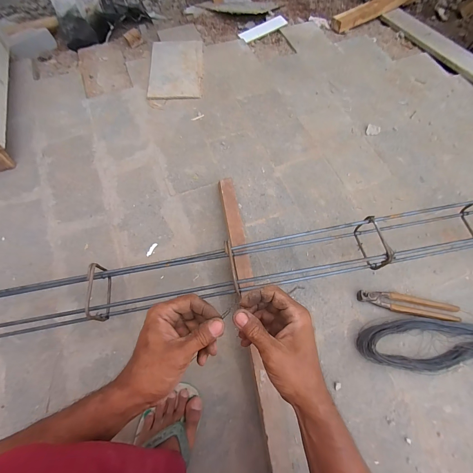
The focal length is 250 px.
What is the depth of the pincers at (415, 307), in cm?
56.4
